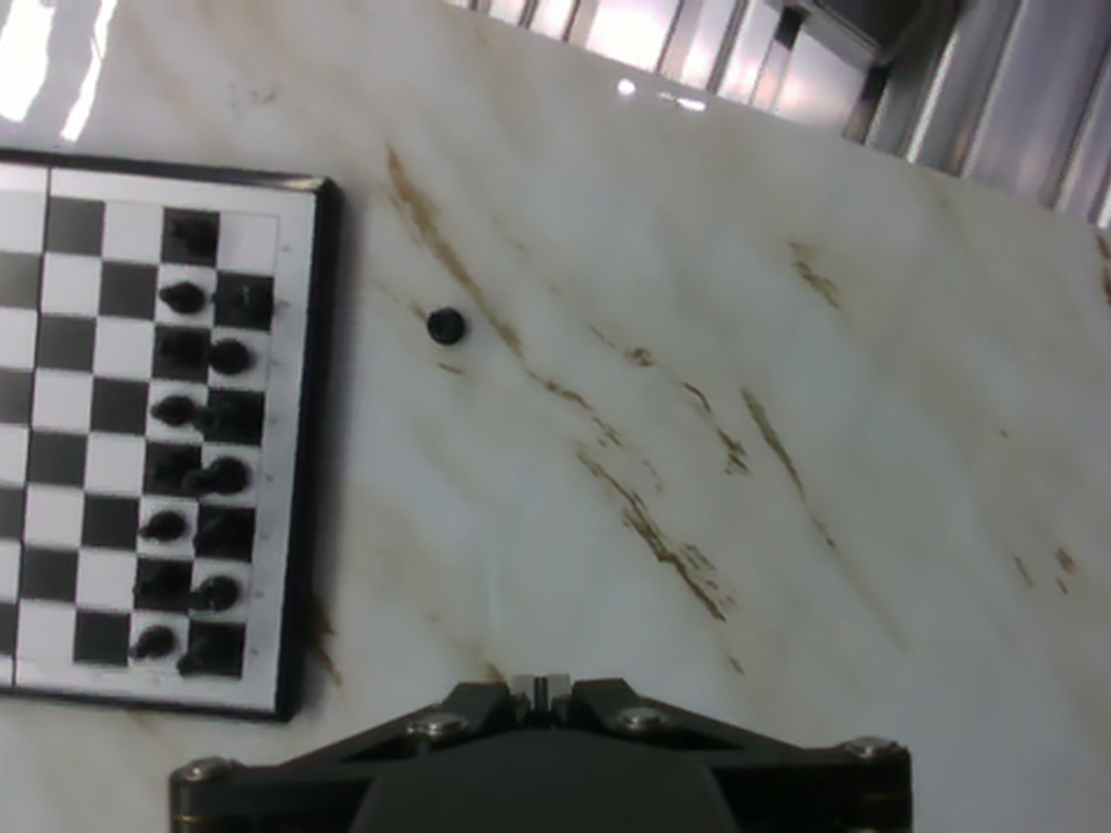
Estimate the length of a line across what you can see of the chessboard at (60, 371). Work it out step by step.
Real span: about 20.9 cm
Opposite edges: (36, 691), (77, 161)
Apparent span = sqrt((77 - 36)^2 + (691 - 161)^2) = 532 px
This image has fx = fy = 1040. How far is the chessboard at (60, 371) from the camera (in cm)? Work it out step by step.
Depth = focal length * real span / apparent span = 1040 * 20.9 / 532 = 40.9 cm
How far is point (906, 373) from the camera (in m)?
0.42
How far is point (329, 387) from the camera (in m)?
0.42
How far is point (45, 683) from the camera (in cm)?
41.2
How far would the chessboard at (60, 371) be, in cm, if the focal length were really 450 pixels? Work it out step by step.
Depth = focal length * real span / apparent span = 450 * 20.9 / 532 = 17.7 cm
